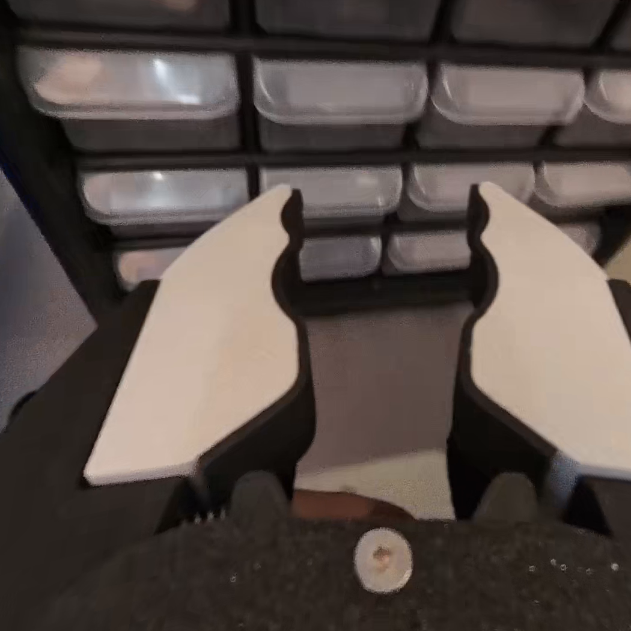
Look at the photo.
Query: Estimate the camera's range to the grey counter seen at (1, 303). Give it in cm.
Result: 26.9
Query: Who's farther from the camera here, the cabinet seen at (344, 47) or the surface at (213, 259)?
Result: cabinet seen at (344, 47)
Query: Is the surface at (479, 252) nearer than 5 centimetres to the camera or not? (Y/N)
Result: N
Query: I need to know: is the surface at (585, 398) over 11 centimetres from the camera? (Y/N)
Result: N
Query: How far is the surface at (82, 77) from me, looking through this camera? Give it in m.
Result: 0.134
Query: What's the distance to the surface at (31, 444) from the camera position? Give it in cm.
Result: 7.5
